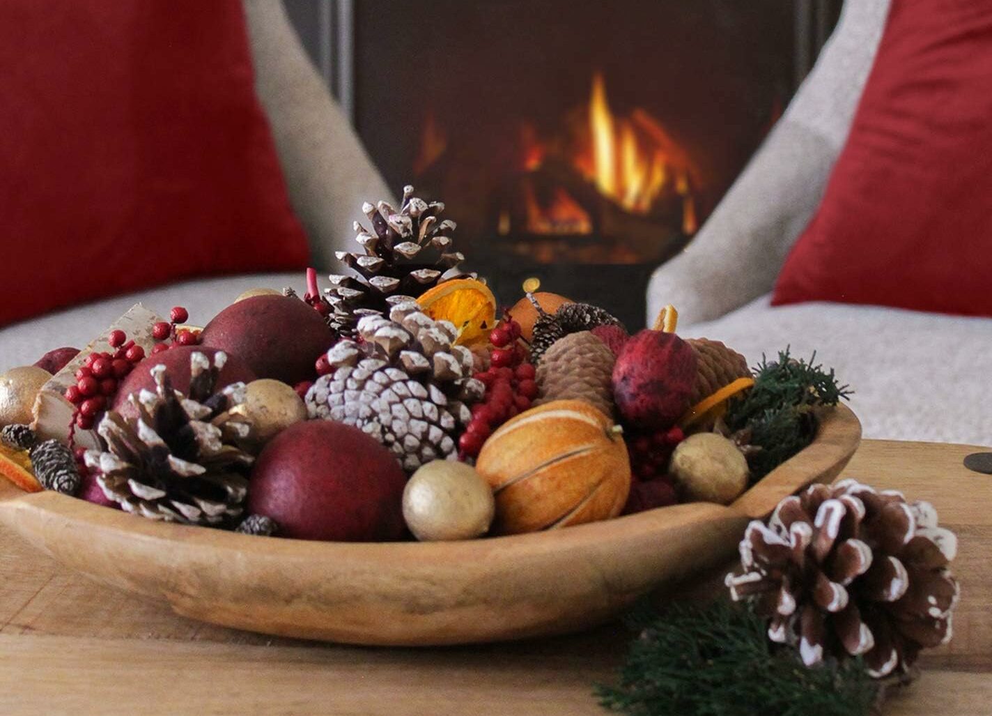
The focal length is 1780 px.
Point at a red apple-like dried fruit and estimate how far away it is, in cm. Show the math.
Pixel: (329, 484)
Opposite edges: (254, 468), (401, 502)
Size in pixels = √((401 - 254)² + (502 - 468)²) = 151 px
Real size ≈ 5.8 cm
Depth = focal length · real size / size in pixels = 1780 · 5.8 / 151 = 68.4 cm
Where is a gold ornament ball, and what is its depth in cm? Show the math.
Pixel: (447, 503)
Opposite edges: (403, 500), (495, 505)
Size in pixels = √((495 - 403)² + (505 - 500)²) = 92 px
Real size ≈ 3.5 cm
Depth = focal length · real size / size in pixels = 1780 · 3.5 / 92 = 67.7 cm
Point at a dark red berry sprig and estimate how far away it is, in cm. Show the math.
Pixel: (500, 388)
Opposite edges: (474, 456), (519, 324)
Size in pixels = √((519 - 474)² + (456 - 324)²) = 139 px
Real size ≈ 6.2 cm
Depth = focal length · real size / size in pixels = 1780 · 6.2 / 139 = 79.4 cm
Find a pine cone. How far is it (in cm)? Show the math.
Pixel: (851, 575)
Opposite edges: (740, 551), (956, 599)
Size in pixels = √((956 - 740)² + (599 - 551)²) = 221 px
Real size ≈ 8.2 cm
Depth = focal length · real size / size in pixels = 1780 · 8.2 / 221 = 66.0 cm
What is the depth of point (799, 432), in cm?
82.8
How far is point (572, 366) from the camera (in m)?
0.80
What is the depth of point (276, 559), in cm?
63.2
